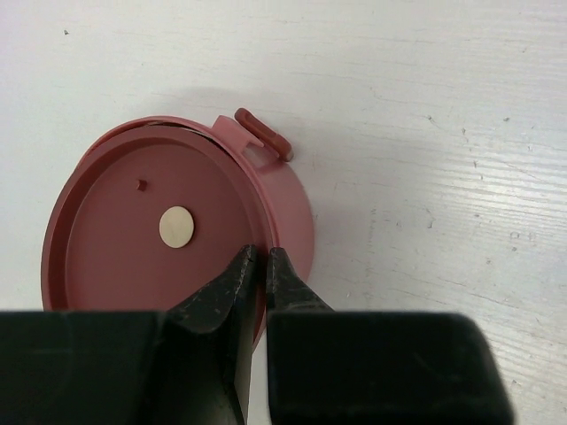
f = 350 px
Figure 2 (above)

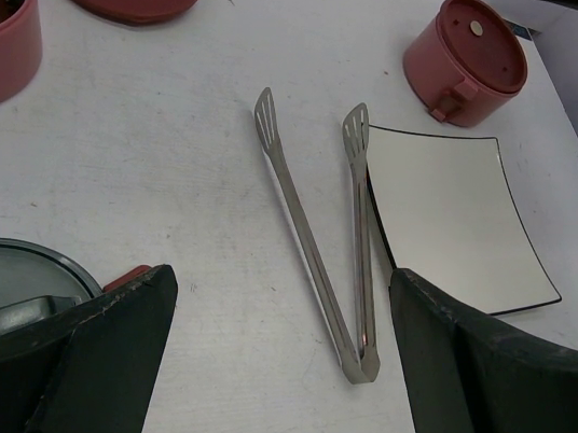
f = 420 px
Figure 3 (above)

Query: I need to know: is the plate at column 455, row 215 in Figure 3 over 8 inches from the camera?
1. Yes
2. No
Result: 1
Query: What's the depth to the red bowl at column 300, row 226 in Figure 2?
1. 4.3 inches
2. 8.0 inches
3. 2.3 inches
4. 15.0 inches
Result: 2
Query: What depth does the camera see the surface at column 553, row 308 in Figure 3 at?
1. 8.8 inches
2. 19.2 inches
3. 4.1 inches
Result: 2
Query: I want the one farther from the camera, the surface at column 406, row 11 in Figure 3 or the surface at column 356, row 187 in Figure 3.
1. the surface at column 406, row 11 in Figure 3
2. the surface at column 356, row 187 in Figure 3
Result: 1
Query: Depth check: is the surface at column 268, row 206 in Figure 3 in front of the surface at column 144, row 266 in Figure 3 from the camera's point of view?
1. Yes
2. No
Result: 2
